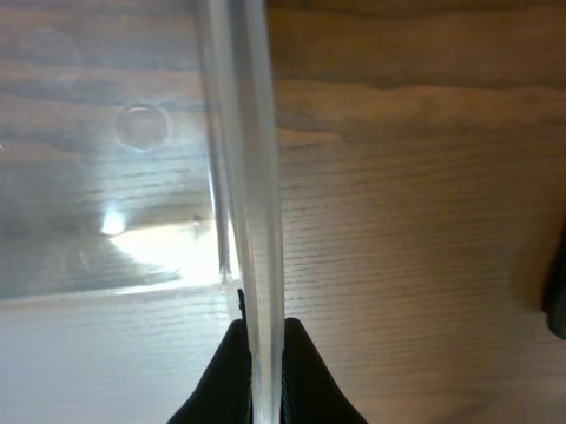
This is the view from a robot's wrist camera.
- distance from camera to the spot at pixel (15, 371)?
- 195 mm
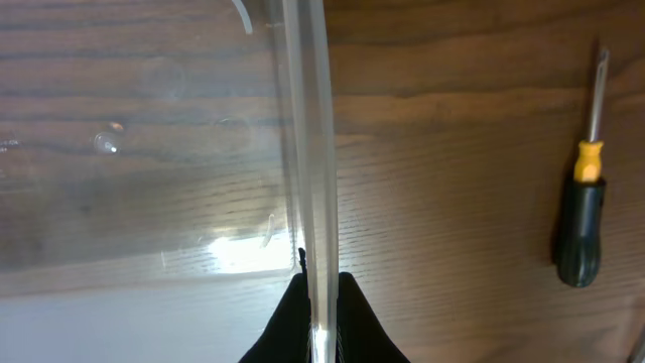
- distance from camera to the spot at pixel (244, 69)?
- 160 mm
